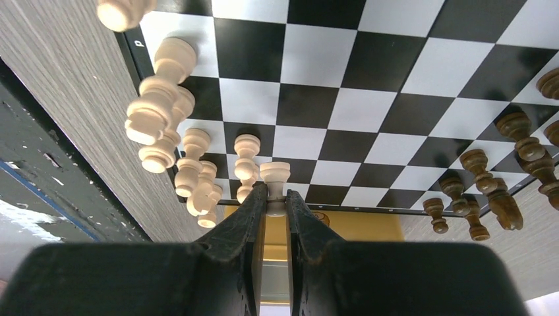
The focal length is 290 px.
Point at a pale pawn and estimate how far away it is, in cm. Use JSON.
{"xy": [247, 141], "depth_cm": 17.8}
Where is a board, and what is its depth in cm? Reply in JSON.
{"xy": [371, 85], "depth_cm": 14.9}
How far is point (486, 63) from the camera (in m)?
0.138
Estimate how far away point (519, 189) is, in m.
0.229
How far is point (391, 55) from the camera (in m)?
0.136
